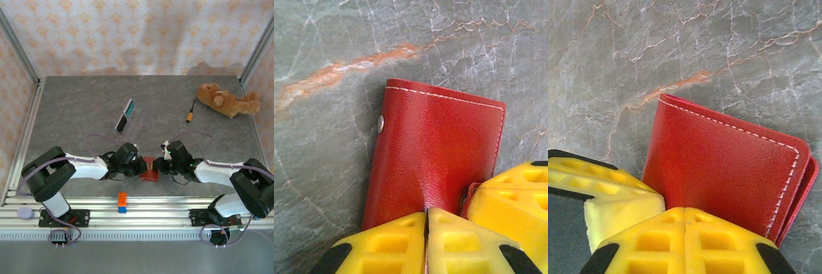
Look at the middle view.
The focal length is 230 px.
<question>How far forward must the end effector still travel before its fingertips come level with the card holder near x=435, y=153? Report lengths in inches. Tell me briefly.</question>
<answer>0.3 inches in the pointing direction.</answer>
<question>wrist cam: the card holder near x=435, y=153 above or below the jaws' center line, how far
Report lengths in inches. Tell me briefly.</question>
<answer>Offset is 1.1 inches up.</answer>
